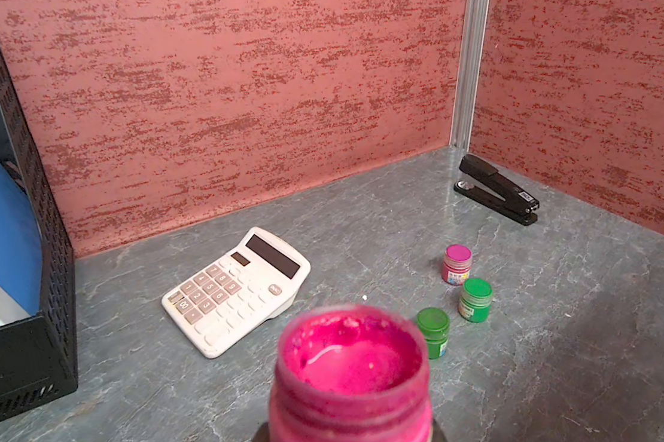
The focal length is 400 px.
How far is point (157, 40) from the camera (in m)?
0.541
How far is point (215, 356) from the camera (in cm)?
41.3
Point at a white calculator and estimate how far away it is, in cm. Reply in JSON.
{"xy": [244, 289], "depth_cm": 46.5}
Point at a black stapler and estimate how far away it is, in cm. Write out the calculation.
Position in the image: (511, 202)
Edges: (460, 171), (536, 209)
Size in pixels = √((536 − 460)² + (209 − 171)²) = 85 px
Physical size ≈ 13.6 cm
Distance from the camera = focal length × physical size / size in pixels = 400 × 13.6 / 85 = 64.0 cm
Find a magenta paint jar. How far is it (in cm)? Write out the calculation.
Position in the image: (352, 418)
Edges: (270, 433), (430, 433)
Size in pixels = 430 − 270 = 160 px
Physical size ≈ 2.8 cm
Distance from the camera = focal length × physical size / size in pixels = 400 × 2.8 / 160 = 7.0 cm
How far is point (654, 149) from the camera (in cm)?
64.5
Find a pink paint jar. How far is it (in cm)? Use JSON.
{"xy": [455, 264], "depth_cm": 49.5}
